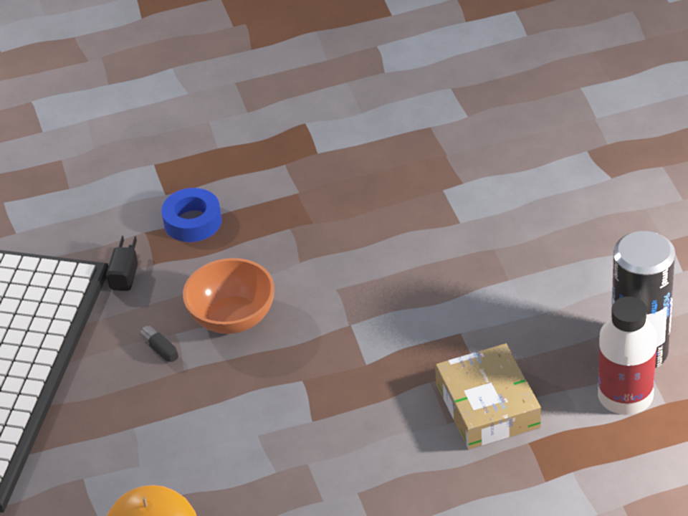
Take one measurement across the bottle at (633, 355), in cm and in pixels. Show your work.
Actual size ~ 4.8 cm
Edges: (599, 354), (655, 356)
Size in the image = sqrt((655 - 599)**2 + (356 - 354)**2) = 56 px
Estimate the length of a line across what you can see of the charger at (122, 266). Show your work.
Actual size ~ 4.6 cm
Edges: (116, 290), (129, 245)
Size in the image = sqrt((129 - 116)**2 + (290 - 245)**2) = 47 px
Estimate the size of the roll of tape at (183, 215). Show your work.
Actual size ~ 5.7 cm
Edges: (162, 219), (220, 210)
Size in the image = sqrt((220 - 162)**2 + (219 - 210)**2) = 59 px
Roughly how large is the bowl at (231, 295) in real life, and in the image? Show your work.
Actual size ~ 8.5 cm
Edges: (183, 295), (273, 295)
Size in the image = 273 - 183 = 90 px
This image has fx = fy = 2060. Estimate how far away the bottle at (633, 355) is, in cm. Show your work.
Distance = focal length * actual size / size in the image = 2060 * 4.8 / 56 = 176.6 cm
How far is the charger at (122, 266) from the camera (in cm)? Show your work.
Distance = focal length * actual size / size in the image = 2060 * 4.6 / 47 = 201.6 cm
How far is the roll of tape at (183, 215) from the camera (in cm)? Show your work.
Distance = focal length * actual size / size in the image = 2060 * 5.7 / 59 = 199.0 cm
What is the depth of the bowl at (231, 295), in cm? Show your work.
Distance = focal length * actual size / size in the image = 2060 * 8.5 / 90 = 194.6 cm
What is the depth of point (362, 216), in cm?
203.2
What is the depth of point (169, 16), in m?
2.28
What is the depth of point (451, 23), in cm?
223.8
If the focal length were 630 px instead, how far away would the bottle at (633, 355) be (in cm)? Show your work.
Distance = focal length * actual size / size in the image = 630 * 4.8 / 56 = 54.0 cm
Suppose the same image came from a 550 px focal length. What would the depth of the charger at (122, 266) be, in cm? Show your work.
Distance = focal length * actual size / size in the image = 550 * 4.6 / 47 = 53.8 cm
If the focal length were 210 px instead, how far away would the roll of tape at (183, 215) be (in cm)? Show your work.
Distance = focal length * actual size / size in the image = 210 * 5.7 / 59 = 20.3 cm
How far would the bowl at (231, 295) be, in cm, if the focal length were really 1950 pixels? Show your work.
Distance = focal length * actual size / size in the image = 1950 * 8.5 / 90 = 184.2 cm
